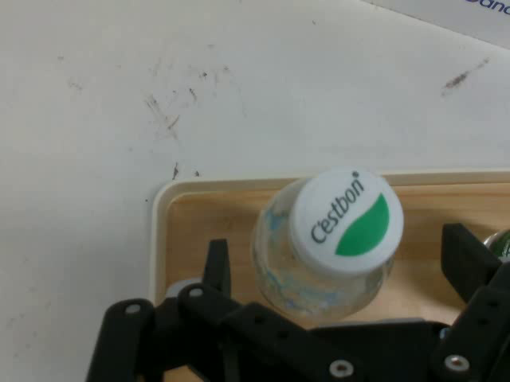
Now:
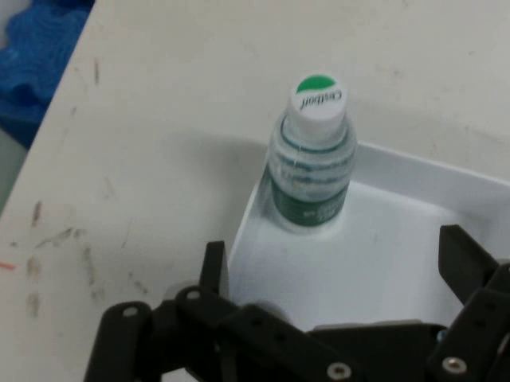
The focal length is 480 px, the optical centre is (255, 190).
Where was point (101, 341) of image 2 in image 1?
on the gripper
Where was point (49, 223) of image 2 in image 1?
out of view
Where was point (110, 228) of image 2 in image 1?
out of view
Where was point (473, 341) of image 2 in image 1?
on the gripper
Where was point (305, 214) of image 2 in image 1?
out of view
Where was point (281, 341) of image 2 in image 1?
on the gripper
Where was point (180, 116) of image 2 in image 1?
out of view
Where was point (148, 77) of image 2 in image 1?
out of view
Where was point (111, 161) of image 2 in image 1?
out of view
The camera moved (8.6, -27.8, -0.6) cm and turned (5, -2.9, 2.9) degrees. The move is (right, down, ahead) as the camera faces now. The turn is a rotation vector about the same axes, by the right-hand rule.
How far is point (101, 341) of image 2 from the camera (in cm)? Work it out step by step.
Match in image 1: it moves with the camera, so can't triangulate
Depth by eye ~ 11.5 cm
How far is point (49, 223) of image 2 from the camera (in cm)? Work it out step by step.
Match in image 1: out of view, so can't triangulate
Depth by eye ~ 44.3 cm
